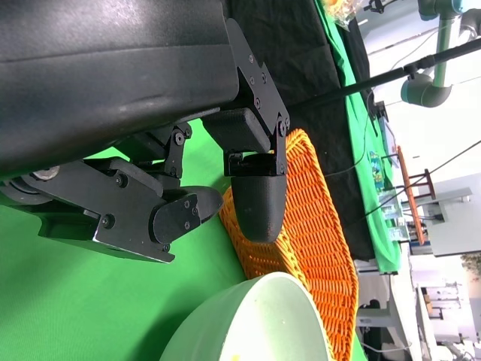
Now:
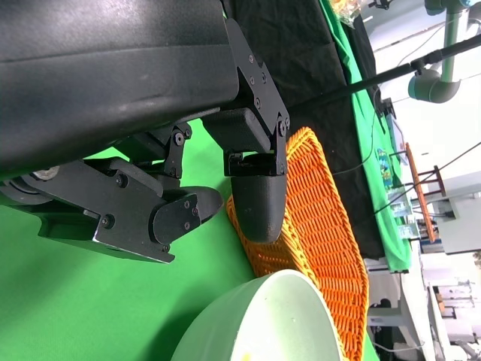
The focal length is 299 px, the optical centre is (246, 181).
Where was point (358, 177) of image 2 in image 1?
[350, 179]
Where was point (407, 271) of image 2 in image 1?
[396, 272]
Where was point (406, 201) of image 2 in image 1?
[396, 203]
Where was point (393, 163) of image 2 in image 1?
[385, 166]
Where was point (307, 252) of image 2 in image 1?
[297, 253]
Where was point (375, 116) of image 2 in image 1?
[368, 119]
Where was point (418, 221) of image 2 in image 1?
[408, 223]
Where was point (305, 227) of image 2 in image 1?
[296, 229]
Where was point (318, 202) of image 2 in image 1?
[310, 204]
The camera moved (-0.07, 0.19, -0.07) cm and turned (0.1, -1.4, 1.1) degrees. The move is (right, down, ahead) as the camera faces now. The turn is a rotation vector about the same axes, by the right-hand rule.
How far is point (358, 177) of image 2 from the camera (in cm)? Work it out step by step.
In image 1: (350, 179)
Lens distortion: small
With the camera's turn undone = (350, 179) rotated by (-0.1, 1.4, -1.1) degrees = (358, 177)
Shift in x = 358 − 358 = 0 px, too small to triangulate
Estimated depth ≈ 89.8 cm
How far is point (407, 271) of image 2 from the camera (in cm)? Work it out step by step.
In image 1: (396, 272)
Lens distortion: small
With the camera's turn undone = (396, 272) rotated by (-0.1, 1.4, -1.1) degrees = (407, 271)
Shift in x = 407 − 407 = 0 px, too small to triangulate
Estimated depth ≈ 98.9 cm
